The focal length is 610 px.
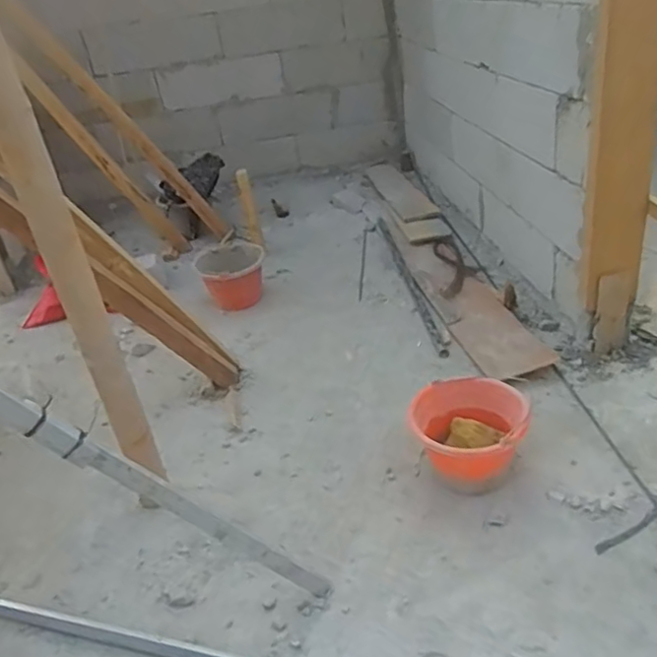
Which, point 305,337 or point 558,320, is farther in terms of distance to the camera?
point 305,337

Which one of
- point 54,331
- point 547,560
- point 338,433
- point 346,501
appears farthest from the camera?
point 54,331

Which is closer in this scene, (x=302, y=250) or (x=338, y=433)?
(x=338, y=433)

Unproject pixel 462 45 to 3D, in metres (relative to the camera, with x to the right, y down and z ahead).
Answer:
(0.494, -1.039, 2.204)

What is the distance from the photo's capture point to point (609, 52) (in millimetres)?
1304

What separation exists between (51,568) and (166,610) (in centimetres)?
32.0

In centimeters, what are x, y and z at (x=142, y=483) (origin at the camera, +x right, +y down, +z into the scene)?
(-27.3, 22.8, 93.1)

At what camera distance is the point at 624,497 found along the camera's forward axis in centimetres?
118.8

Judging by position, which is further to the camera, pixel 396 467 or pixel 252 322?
pixel 252 322

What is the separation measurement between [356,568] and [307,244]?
168.0 centimetres

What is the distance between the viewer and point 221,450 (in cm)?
155.3

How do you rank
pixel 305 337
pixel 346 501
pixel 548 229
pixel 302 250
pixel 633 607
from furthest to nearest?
1. pixel 302 250
2. pixel 305 337
3. pixel 548 229
4. pixel 346 501
5. pixel 633 607

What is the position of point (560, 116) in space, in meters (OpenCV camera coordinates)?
(0.600, -0.546, 1.529)

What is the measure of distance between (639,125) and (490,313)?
2.342 ft

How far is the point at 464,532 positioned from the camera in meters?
1.181

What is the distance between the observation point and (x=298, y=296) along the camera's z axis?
220.8 centimetres

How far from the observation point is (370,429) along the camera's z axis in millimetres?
1506

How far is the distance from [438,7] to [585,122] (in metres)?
1.380

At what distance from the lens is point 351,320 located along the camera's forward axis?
2.023 metres

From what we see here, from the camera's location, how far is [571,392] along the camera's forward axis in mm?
1491

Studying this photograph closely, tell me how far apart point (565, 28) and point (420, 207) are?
130.2cm

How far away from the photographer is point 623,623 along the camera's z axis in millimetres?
978

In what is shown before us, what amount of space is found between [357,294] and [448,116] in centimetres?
102.3
